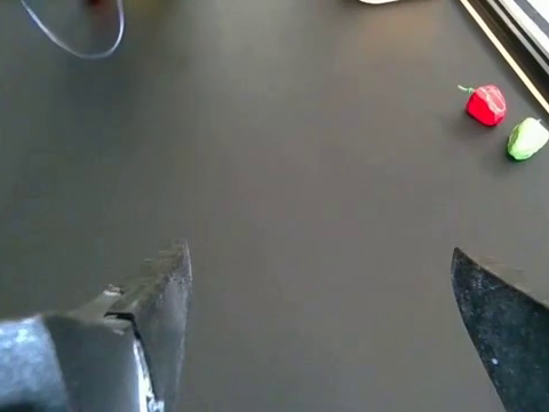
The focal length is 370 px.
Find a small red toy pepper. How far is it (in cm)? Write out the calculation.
Pixel: (485, 108)
Endpoints: (482, 86), (483, 124)
Size in pixels = √((483 - 482)² + (124 - 86)²) = 38 px
Actual size ≈ 3.5 cm
Depth = focal length × actual size / size in pixels = 370 × 3.5 / 38 = 34.1 cm
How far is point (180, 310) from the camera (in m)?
0.09
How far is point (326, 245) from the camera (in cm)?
29.0
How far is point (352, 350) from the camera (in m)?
0.25
